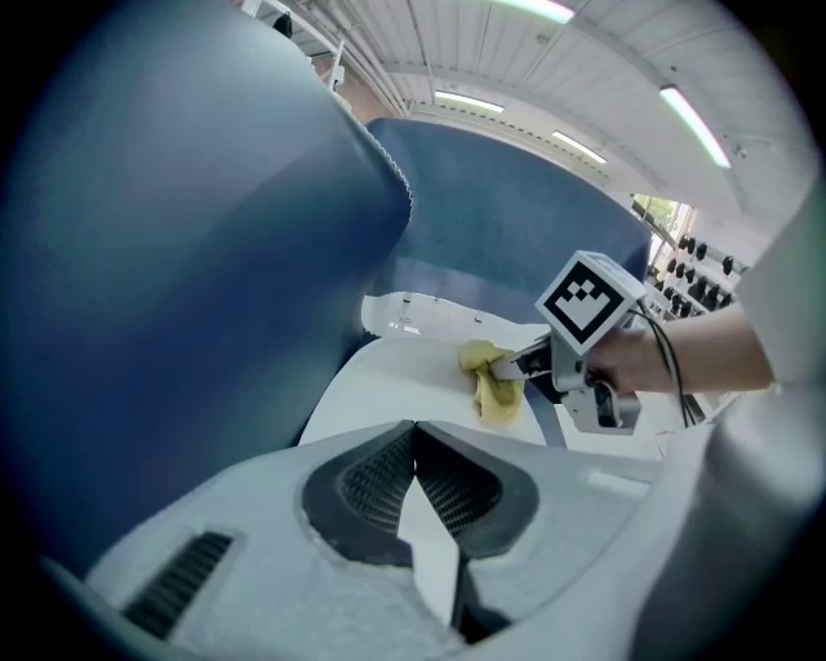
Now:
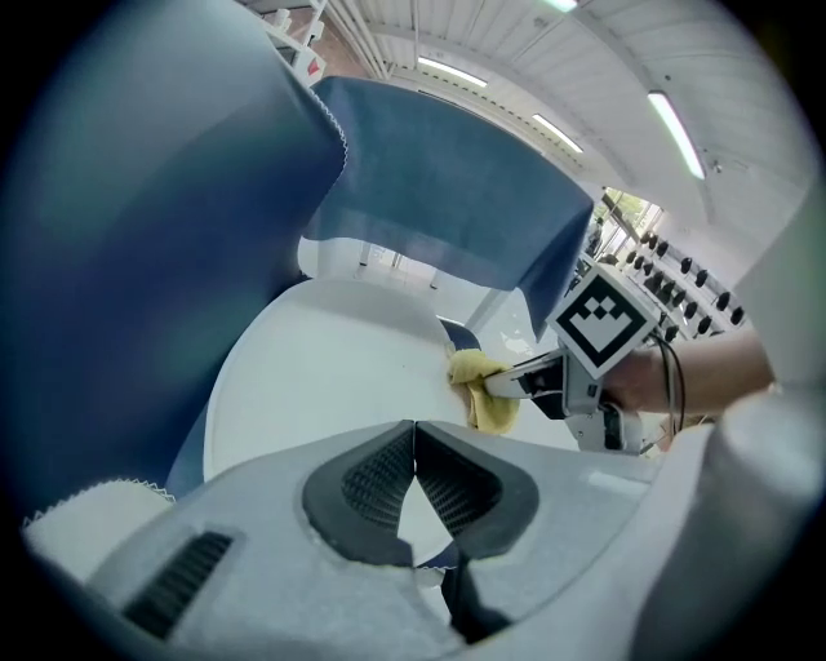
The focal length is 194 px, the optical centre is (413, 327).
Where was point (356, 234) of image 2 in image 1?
[410, 286]
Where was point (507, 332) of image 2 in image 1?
hidden
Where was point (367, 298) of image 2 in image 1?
[438, 360]
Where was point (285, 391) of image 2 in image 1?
hidden
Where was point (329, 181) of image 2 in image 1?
[395, 237]
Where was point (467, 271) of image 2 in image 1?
[530, 316]
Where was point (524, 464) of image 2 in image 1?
on the gripper
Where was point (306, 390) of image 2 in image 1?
hidden
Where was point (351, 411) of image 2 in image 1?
hidden
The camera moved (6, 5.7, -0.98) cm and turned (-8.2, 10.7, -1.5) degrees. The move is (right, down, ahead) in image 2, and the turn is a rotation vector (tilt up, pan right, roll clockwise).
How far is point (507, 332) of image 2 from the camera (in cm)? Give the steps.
In image 1: hidden, so can't triangulate
Depth by eye ≈ 127.1 cm
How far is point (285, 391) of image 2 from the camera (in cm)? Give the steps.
In image 1: hidden, so can't triangulate
Depth by eye ≈ 17.9 cm
